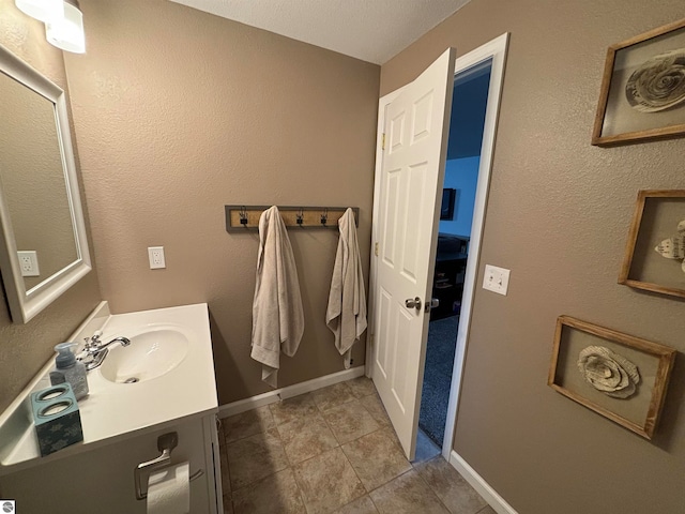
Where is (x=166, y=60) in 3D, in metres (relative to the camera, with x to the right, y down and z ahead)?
(-0.83, -0.92, 1.24)

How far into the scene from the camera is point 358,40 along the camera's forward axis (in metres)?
1.46

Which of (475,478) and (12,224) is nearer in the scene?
(12,224)

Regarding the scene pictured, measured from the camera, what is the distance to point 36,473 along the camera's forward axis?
2.16 ft

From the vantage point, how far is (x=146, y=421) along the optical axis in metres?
0.72

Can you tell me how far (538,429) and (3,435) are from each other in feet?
5.41

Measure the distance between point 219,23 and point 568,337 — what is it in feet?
6.74

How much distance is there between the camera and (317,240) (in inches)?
68.6

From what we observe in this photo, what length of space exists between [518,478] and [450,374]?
108 cm

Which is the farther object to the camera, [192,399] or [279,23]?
[279,23]

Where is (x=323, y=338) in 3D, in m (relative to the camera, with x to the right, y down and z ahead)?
(-0.14, 0.60, 1.94)

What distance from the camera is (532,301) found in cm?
105

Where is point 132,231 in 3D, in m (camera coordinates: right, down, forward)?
(-1.04, -0.12, 1.31)

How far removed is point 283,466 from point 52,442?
3.66 feet

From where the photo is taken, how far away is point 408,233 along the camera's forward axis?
4.57 feet

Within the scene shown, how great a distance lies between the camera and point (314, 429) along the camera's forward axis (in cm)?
165

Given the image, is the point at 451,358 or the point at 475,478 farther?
the point at 451,358

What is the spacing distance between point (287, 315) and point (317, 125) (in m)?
1.16

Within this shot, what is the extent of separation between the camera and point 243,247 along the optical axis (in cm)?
156

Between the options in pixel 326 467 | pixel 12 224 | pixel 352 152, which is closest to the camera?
pixel 12 224

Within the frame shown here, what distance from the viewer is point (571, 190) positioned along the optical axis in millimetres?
915

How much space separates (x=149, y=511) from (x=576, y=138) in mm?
1664

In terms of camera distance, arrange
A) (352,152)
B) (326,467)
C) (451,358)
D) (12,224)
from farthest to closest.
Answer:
1. (451,358)
2. (352,152)
3. (326,467)
4. (12,224)
